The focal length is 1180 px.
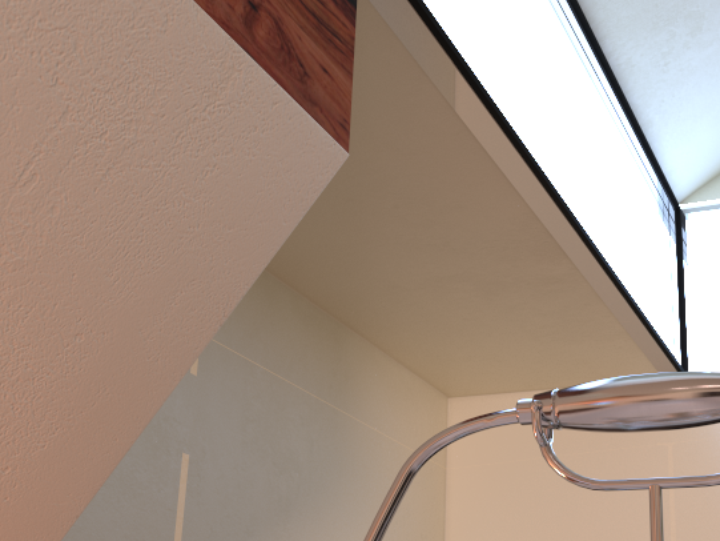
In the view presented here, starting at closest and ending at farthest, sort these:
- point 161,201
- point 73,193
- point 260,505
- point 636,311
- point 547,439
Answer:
point 547,439
point 73,193
point 161,201
point 260,505
point 636,311

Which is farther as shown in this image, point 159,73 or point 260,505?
point 260,505

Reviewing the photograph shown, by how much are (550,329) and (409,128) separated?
124 cm

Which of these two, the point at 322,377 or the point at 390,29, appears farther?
the point at 322,377

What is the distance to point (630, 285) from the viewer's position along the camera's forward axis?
3.39 meters

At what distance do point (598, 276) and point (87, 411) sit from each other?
178 cm

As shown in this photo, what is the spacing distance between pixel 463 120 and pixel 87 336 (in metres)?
1.07

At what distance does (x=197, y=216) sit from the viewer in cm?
146

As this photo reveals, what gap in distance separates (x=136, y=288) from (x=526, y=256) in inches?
62.8

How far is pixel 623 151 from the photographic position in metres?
3.55

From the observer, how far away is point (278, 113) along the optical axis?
58.3 inches

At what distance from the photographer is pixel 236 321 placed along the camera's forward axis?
285 centimetres

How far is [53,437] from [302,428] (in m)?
1.66

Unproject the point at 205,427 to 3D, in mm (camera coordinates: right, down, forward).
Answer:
(-351, 355, 2652)

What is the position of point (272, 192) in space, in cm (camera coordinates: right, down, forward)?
(-11, -10, 154)

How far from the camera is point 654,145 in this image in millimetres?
3688

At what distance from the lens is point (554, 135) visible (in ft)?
9.26

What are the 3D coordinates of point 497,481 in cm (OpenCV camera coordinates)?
(46, 70, 390)

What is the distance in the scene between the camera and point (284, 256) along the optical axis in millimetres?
2933

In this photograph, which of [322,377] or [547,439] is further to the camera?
[322,377]

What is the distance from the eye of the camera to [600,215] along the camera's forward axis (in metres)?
3.16

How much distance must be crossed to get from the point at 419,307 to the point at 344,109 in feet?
5.41

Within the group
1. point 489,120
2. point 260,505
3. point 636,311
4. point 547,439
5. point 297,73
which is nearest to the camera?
point 547,439
